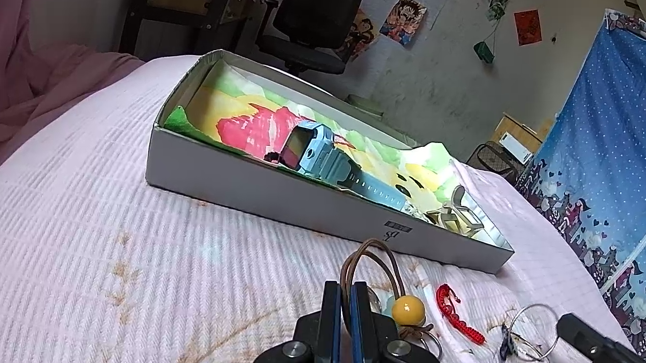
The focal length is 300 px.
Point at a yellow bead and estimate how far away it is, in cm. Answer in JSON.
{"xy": [409, 307], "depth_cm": 14.4}
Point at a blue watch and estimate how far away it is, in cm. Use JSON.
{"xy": [309, 150], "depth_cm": 18.5}
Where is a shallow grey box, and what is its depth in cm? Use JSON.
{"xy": [185, 165], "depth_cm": 13.9}
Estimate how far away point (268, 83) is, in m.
0.346
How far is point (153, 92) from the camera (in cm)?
23.5
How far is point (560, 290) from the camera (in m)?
0.363
